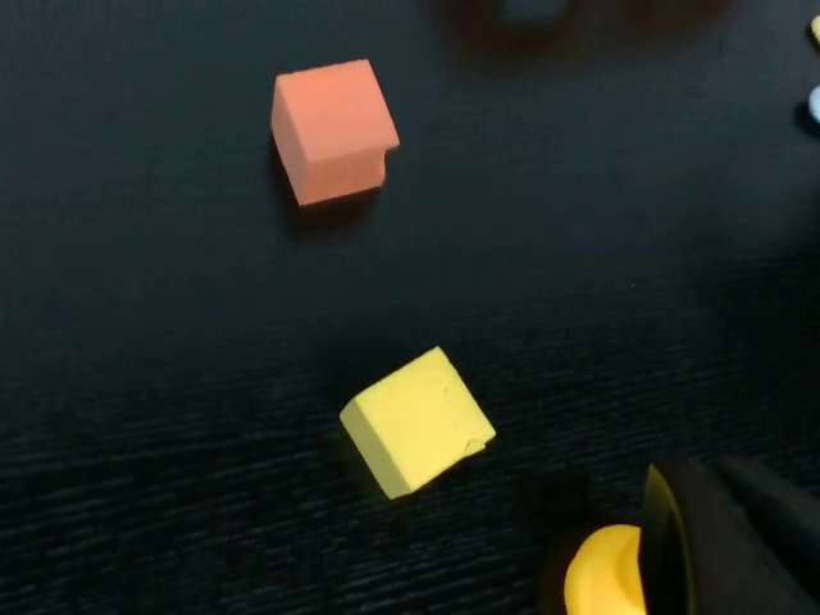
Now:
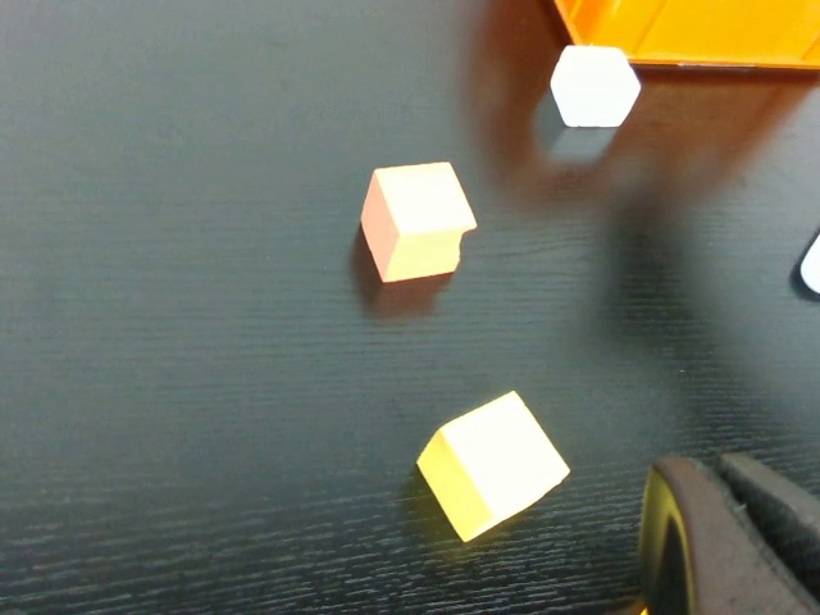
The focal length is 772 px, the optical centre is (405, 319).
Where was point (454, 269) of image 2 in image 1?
[380, 184]
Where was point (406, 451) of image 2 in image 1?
[329, 404]
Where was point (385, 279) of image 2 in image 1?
[301, 202]
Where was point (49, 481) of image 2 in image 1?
out of view
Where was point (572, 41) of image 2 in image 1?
out of view
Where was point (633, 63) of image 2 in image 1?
out of view
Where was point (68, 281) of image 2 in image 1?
out of view
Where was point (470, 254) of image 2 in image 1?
[401, 161]
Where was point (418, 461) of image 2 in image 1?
[340, 417]
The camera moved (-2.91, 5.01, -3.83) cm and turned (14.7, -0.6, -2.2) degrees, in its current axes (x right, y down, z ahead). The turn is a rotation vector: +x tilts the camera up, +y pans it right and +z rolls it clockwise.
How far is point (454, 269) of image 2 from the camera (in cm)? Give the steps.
Match in image 1: (380, 184)
Lens distortion: small
With the camera's turn undone = (380, 184) rotated by (-14.7, 0.6, 2.2) degrees = (390, 383)
Parallax in y = 383 - 269 = 114 px
Pixels from centre = 383 - 319 = 64 px
Depth = (focal length * move down - pixels from centre * move ahead) / parallax = (772 * 5.01 - 64 * (-3.83)) / 114 = (3867.72 - (-245.12)) / 114 = 4112.84 / 114 = 36.1 cm
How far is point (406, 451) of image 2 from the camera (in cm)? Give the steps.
Match in image 1: (329, 404)
Lens distortion: small
With the camera's turn undone = (329, 404) rotated by (-14.7, 0.6, 2.2) degrees = (325, 612)
Parallax in y = 612 - 451 = 161 px
Pixels from centre = 612 - 319 = 293 px
Depth = (focal length * move down - pixels from centre * move ahead) / parallax = (772 * 5.01 - 293 * (-3.83)) / 161 = (3867.72 - (-1122.19)) / 161 = 4989.91 / 161 = 31.0 cm
